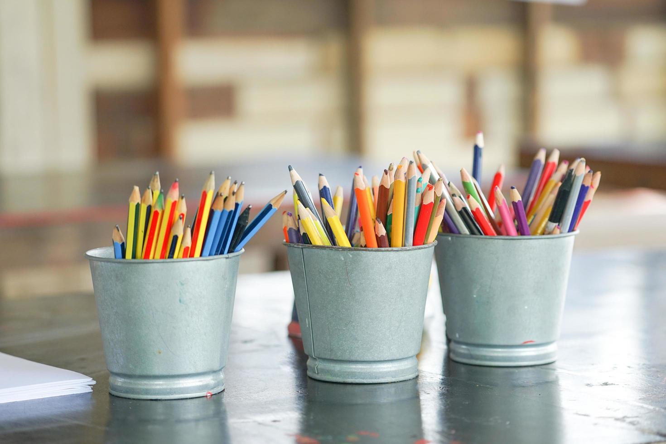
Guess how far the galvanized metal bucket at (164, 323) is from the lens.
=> Depth: 102.0 cm.
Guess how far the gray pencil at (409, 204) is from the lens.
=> Depth: 104.2 cm.
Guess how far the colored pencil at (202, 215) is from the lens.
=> Depth: 101.7 cm.
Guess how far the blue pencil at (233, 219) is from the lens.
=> Depth: 103.7 cm.
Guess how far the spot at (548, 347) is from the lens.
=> Depth: 114.4 cm.
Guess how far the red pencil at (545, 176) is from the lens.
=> Depth: 117.1 cm.
